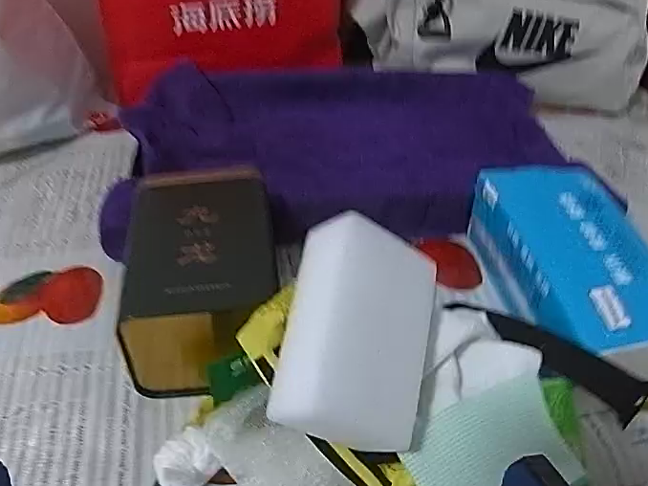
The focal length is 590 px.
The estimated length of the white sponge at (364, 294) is 8.3 centimetres.
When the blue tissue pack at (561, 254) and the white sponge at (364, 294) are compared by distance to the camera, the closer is the white sponge.
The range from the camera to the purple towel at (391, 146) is 47.8 centimetres.
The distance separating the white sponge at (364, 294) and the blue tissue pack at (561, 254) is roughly 14.7 centimetres.
